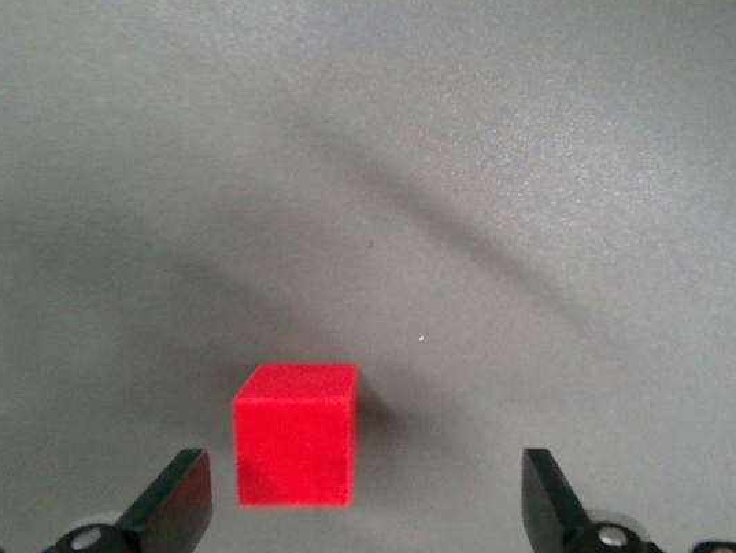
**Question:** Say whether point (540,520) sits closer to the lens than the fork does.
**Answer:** This image doesn't seem to have a fork in it.

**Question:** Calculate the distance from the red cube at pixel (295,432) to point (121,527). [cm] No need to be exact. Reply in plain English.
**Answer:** Around 5 centimetres.

